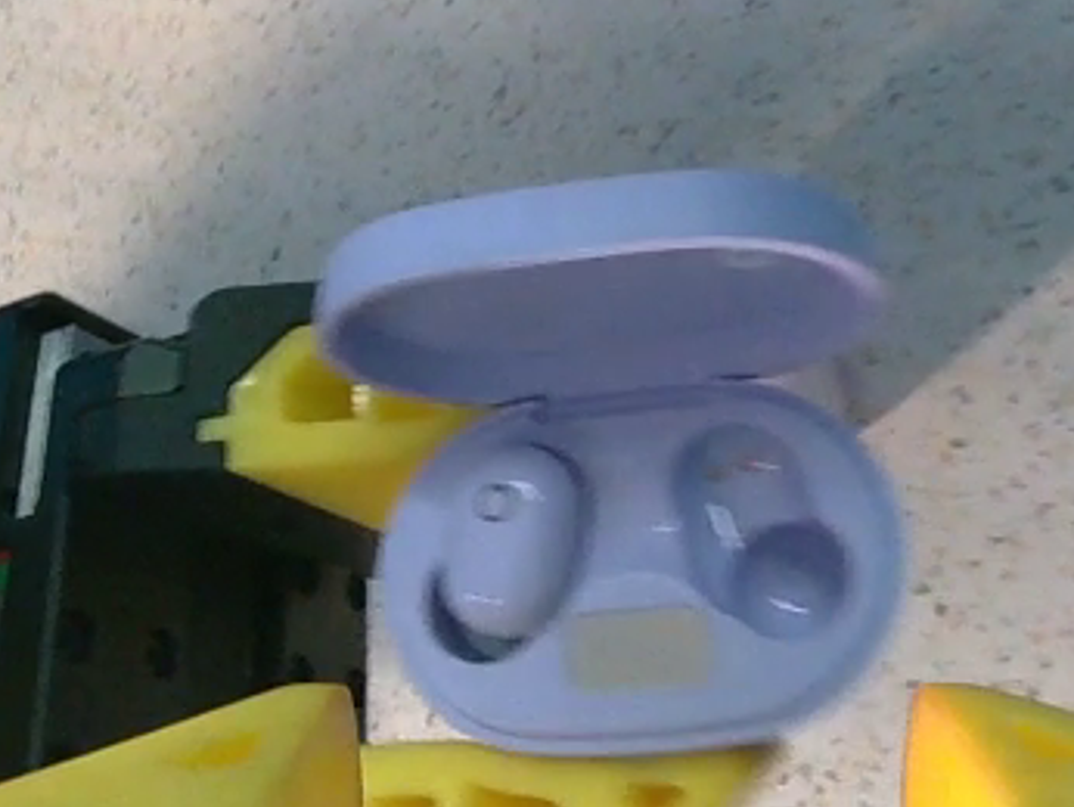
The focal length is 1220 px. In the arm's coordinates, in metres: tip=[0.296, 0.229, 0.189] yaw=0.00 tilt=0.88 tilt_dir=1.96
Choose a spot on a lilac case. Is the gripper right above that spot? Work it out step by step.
Lilac case: at (619, 308)
Spot straight below the gripper: (777, 741)
Gap right in the image: about -0.010 m
Gap up in the image: about 0.043 m
Image right, in the arm's axes = (cos(yaw), sin(yaw)) = (cos(0.00), sin(0.00)) = (1.000, 0.000)
Image up, in the arm's axes = (-sin(yaw), cos(yaw)) = (0.000, 1.000)
Move = gap right * image right + gap up * image up = -0.010 * (1.000, 0.000) + 0.043 * (0.000, 1.000) = (-0.010, 0.043) m
New position = tip + move = (0.296, 0.229) + (-0.010, 0.043) = (0.286, 0.272) m
Distance to move = sqrt((-0.010)^2 + 0.043^2) = 0.044 m
Lined up (within 0.02 m)? 0.044 >= 0.02, so no
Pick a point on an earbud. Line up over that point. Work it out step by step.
Earbud: at (516, 532)
Spot straight below the gripper: (777, 741)
Gap right in the image: about -0.025 m
Gap up in the image: about 0.021 m
Image right, in the arm's axes = (cos(yaw), sin(yaw)) = (cos(0.00), sin(0.00)) = (1.000, 0.000)
Image up, in the arm's axes = (-sin(yaw), cos(yaw)) = (0.000, 1.000)
Move = gap right * image right + gap up * image up = -0.025 * (1.000, 0.000) + 0.021 * (0.000, 1.000) = (-0.025, 0.021) m
New position = tip + move = (0.296, 0.229) + (-0.025, 0.021) = (0.271, 0.250) m
Distance to move = sqrt((-0.025)^2 + 0.021^2) = 0.033 m
Lined up before the move (within 0.02 m)? 0.033 >= 0.02, so no
